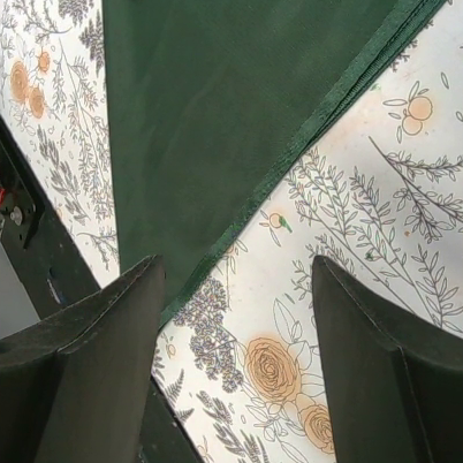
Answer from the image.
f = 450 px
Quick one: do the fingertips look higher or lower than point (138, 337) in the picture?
In the picture, the fingertips appear higher than point (138, 337).
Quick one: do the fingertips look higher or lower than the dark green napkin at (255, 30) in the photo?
The fingertips are lower in the photo.
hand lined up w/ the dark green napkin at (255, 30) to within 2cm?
yes
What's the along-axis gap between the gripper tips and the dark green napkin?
In the gripper's forward direction, the gap from the tips to the dark green napkin measures 14.2cm.
